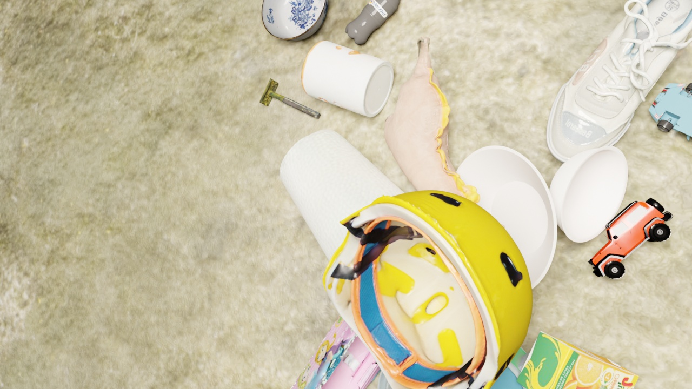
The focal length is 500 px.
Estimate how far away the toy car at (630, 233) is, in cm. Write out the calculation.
Opposite edges: (594, 273), (669, 211)
Actual size ≈ 10.7 cm
Size in the image = √((669 - 594)² + (273 - 211)²) = 97 px
Distance from the camera = focal length × actual size / size in the image = 500 × 10.7 / 97 = 55.2 cm
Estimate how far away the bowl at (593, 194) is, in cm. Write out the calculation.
Opposite edges: (589, 149), (588, 240)
Actual size ≈ 10.2 cm
Size in the image = √((589 - 588)² + (240 - 149)²) = 91 px
Distance from the camera = focal length × actual size / size in the image = 500 × 10.2 / 91 = 56.0 cm
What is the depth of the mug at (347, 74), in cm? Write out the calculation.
Opposite edges: (303, 61), (390, 92)
Actual size ≈ 13.0 cm
Size in the image = √((390 - 303)² + (92 - 61)²) = 92 px
Distance from the camera = focal length × actual size / size in the image = 500 × 13.0 / 92 = 70.7 cm
